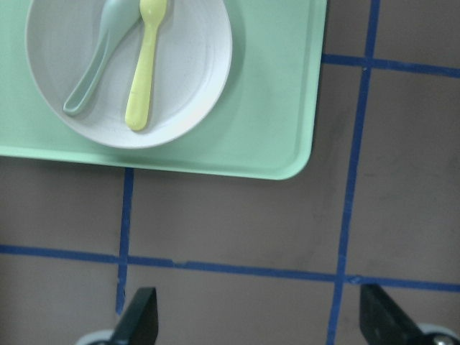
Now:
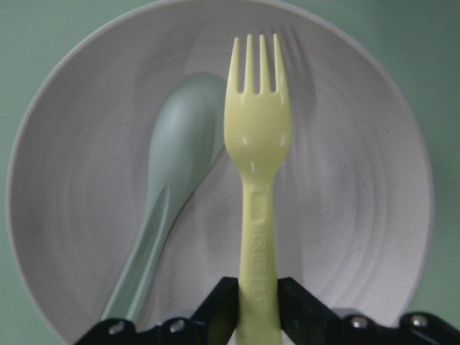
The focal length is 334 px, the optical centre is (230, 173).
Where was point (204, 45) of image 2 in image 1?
out of view
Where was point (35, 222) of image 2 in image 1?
[40, 41]
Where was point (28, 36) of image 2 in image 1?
out of view
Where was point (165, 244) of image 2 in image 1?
[106, 67]
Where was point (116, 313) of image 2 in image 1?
[76, 101]
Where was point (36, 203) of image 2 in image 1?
[41, 31]
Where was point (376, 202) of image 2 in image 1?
[214, 55]
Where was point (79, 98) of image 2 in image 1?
out of view
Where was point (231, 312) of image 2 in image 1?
on the gripper
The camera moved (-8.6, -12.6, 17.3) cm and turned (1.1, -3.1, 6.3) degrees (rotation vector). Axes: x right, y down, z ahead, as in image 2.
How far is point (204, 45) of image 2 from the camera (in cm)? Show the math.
Match in image 1: out of view, so can't triangulate
Depth by eye: about 16.6 cm
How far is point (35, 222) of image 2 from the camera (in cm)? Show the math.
Match in image 1: (40, 41)
Lens distortion: small
Without the rotation = (40, 41) rotated by (-1.1, 3.1, -6.3) degrees = (52, 72)
Shift in y = 72 - 222 = -150 px
Pixels from centre = 72 - 173 = -101 px
Depth = (focal length * move down - pixels from centre * move ahead) / shift = (334 * (-12.6) - (-101) * 17.3) / (-150) = (-4208.4 - (-1747.3)) / (-150) = -2461.1 / (-150) = 16.4 cm
